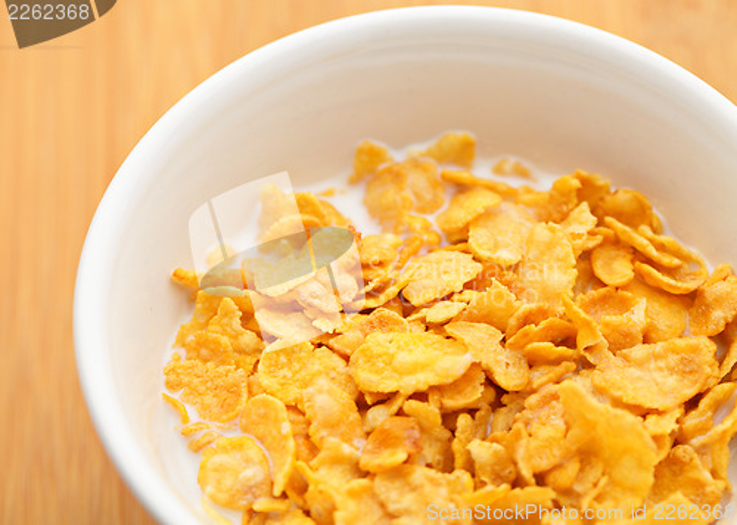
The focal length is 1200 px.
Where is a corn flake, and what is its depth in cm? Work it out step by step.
Pixel: (659, 372)
Edges: (594, 384), (715, 362)
Size in pixels = sqrt((715 - 594)**2 + (384 - 362)**2) = 123 px
Actual size ~ 2.4 cm
Depth = focal length * actual size / size in pixels = 1200 * 2.4 / 123 = 23.4 cm
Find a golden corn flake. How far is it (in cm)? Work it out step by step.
Pixel: (609, 449)
Edges: (569, 381), (641, 502)
Size in pixels = sqrt((641 - 569)**2 + (502 - 381)**2) = 141 px
Actual size ~ 2.6 cm
Depth = focal length * actual size / size in pixels = 1200 * 2.6 / 141 = 22.1 cm
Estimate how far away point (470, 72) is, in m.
0.270
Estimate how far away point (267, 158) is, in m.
0.272
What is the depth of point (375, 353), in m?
0.239
